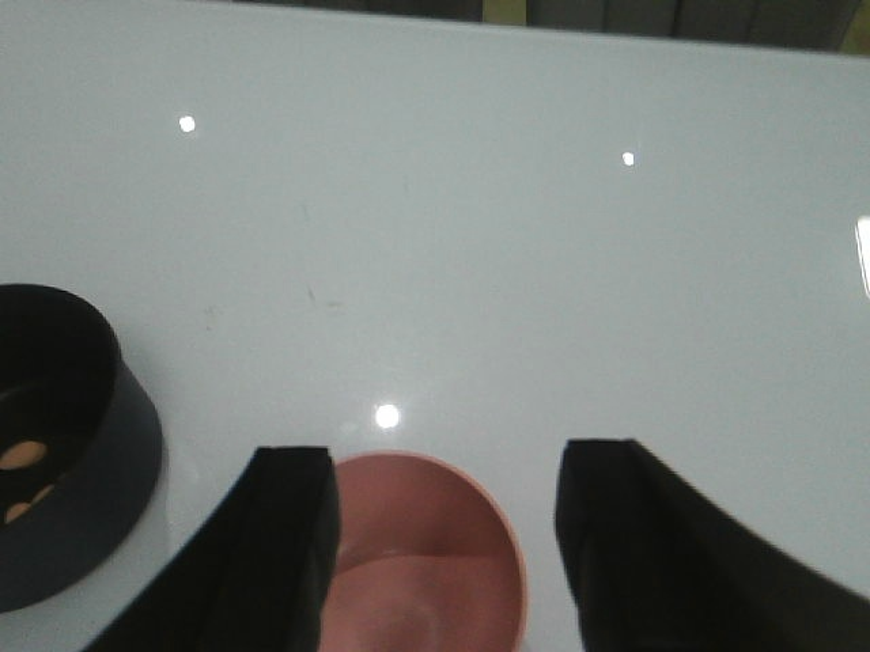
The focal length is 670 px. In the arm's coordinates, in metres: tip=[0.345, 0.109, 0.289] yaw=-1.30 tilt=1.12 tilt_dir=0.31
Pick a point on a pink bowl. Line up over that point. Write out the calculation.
Pink bowl: at (424, 563)
Spot straight below the gripper: below the picture
Gap right in the picture ≈ -0.031 m
Gap up in the picture ≈ 0.092 m
Picture right, in the arm's axes = (cos(yaw), sin(yaw)) = (cos(-1.30), sin(-1.30)) = (0.267, -0.964)
Picture up, in the arm's axes = (-sin(yaw), cos(yaw)) = (0.964, 0.267)
Move = gap right · picture right + gap up · picture up = -0.031 · (0.267, -0.964) + 0.092 · (0.964, 0.267) = (0.080, 0.054) m
New position = tip + move = (0.345, 0.109) + (0.080, 0.054) = (0.425, 0.163) m
Distance to move = √(0.080² + 0.054²) = 0.097 m
Already lined up (within 0.02 m)? 0.097 ≥ 0.02, so no
